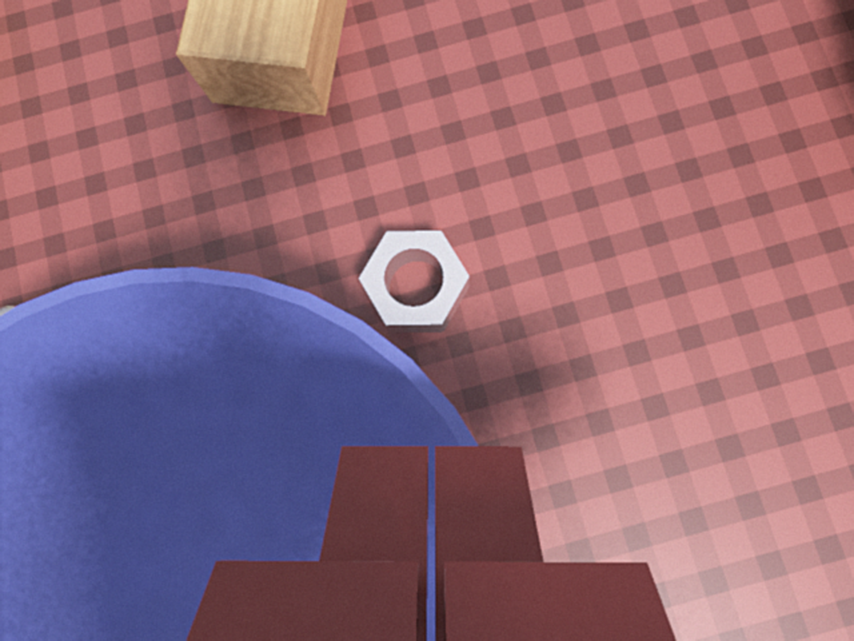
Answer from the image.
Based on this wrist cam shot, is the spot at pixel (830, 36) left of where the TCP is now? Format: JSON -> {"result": false}
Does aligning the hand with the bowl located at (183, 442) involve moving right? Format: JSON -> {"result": false}
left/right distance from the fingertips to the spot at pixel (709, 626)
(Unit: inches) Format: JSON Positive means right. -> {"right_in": 2.8}
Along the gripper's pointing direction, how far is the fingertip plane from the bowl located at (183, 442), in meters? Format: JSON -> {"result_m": 0.066}
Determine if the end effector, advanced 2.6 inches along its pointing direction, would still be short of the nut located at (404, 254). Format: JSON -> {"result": true}
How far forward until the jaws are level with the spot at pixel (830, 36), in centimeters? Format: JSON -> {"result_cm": 13.4}
